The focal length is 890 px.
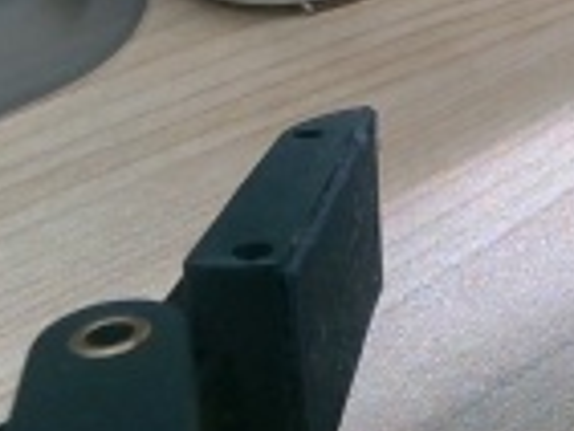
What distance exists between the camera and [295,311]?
7.0 centimetres

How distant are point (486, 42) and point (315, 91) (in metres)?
0.034

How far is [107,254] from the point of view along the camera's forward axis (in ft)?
0.474

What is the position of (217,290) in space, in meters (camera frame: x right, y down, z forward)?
(-0.005, 0.006, 0.071)

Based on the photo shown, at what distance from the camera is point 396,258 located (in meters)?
0.139

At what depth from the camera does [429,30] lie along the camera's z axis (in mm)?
167

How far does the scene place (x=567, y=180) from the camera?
14.3 centimetres

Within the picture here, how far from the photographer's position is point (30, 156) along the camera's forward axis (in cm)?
15.7

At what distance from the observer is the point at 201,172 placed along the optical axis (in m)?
0.152

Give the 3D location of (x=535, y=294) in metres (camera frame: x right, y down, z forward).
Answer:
(0.038, 0.012, 0.132)

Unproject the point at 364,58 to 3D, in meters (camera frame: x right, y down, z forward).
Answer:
(0.014, -0.029, 0.164)

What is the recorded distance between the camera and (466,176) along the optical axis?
14.6 cm

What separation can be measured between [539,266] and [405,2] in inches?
2.53

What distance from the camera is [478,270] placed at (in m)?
0.136

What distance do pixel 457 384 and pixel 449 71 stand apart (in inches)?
2.42
